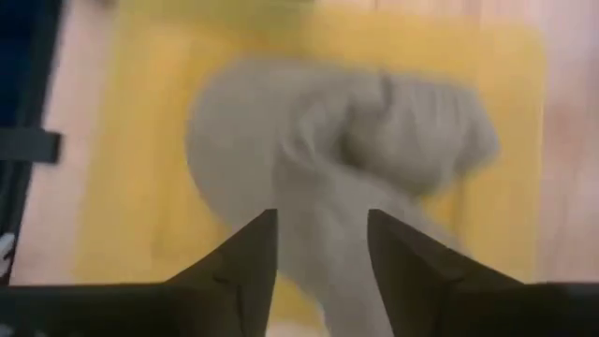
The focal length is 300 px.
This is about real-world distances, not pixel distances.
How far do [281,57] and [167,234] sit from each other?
0.165m

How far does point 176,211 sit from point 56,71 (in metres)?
0.150

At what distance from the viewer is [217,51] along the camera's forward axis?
0.244 m

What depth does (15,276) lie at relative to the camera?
23.2 centimetres

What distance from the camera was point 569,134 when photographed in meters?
0.240

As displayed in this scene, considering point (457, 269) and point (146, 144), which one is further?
point (146, 144)

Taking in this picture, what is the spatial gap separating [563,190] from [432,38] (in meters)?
0.158

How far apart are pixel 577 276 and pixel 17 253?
433mm

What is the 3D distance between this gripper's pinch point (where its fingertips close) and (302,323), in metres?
0.154

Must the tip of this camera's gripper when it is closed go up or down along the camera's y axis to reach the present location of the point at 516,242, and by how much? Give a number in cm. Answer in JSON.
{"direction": "down", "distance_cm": 3.8}

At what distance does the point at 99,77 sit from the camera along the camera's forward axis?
242mm

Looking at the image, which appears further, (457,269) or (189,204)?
(189,204)

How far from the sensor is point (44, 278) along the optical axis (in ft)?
0.761

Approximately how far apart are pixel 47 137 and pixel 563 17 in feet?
1.396

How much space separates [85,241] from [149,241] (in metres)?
0.050

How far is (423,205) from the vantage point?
0.764 feet

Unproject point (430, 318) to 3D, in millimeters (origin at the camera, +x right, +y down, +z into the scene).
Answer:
(30, 33, 68)

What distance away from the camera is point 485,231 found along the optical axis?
0.234 m

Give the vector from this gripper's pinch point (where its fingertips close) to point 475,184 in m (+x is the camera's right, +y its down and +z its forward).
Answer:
(0.128, -0.007, 0.128)

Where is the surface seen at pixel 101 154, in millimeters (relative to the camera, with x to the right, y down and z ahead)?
(-155, -12, 238)

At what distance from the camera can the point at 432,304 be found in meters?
0.066

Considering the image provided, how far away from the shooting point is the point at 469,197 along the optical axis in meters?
0.236

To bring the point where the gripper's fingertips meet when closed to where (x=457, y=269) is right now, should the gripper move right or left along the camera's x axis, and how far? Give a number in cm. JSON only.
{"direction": "right", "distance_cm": 2.4}

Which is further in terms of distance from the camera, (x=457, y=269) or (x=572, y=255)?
(x=572, y=255)

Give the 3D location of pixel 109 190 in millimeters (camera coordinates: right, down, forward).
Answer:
(-148, 16, 236)
